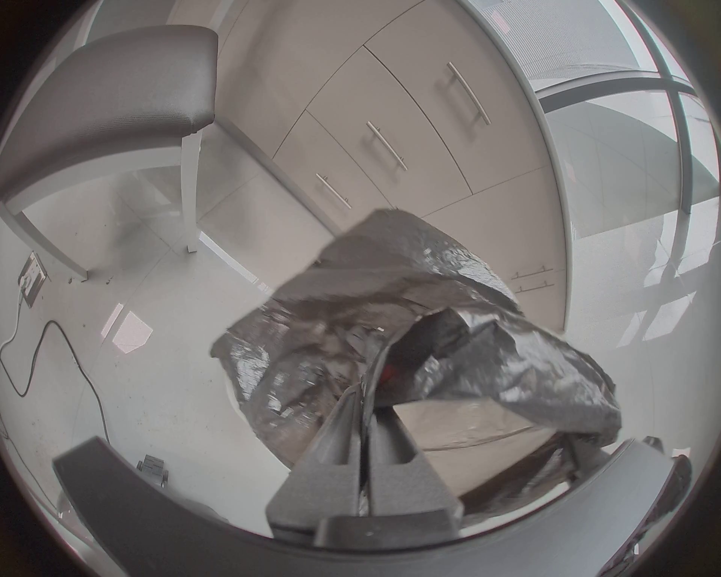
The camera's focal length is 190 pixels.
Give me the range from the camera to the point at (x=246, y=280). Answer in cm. 54.6
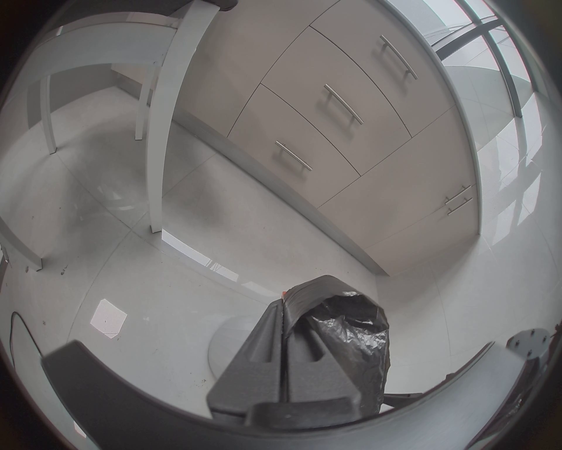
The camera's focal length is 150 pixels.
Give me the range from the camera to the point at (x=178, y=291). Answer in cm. 28.7
